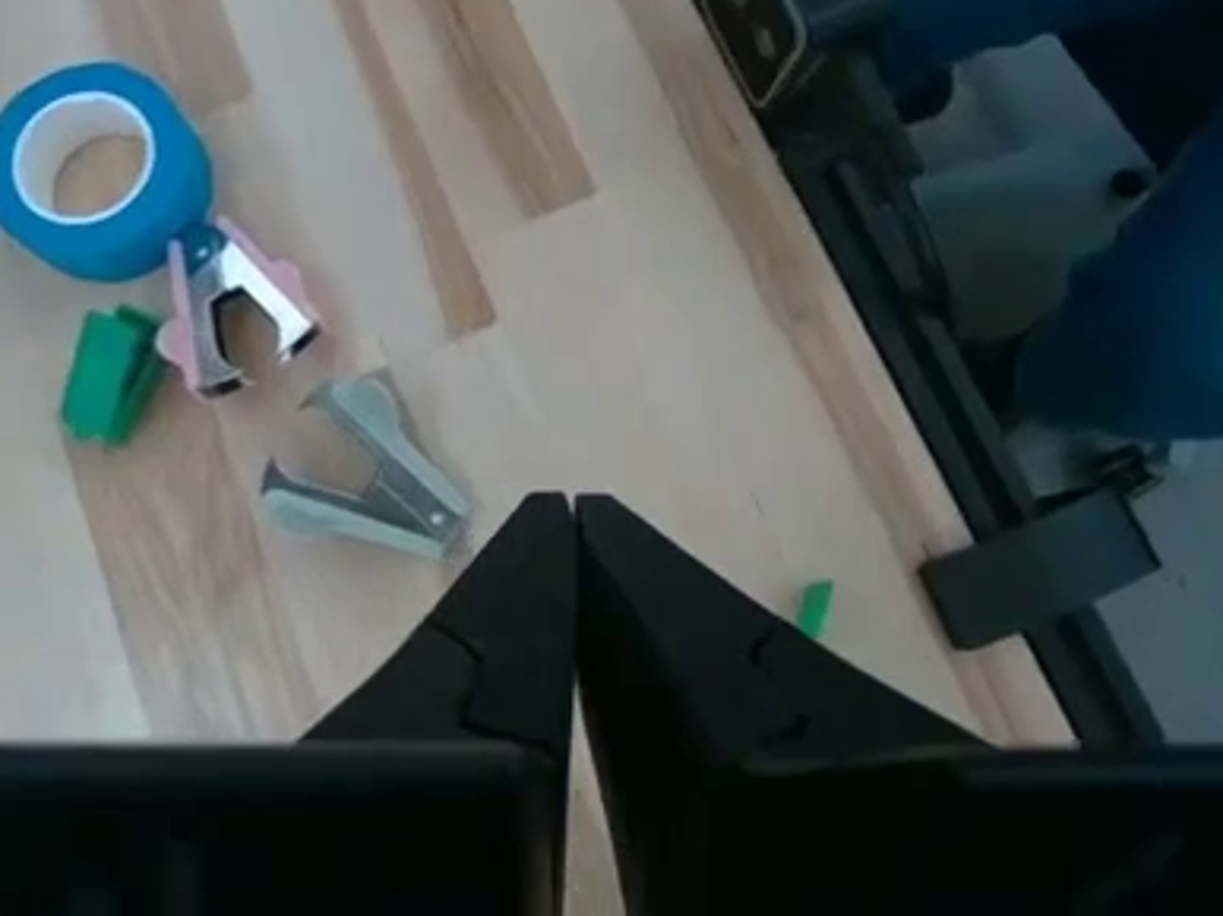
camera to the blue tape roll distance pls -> 0.305 metres
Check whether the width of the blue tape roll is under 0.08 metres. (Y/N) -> Y
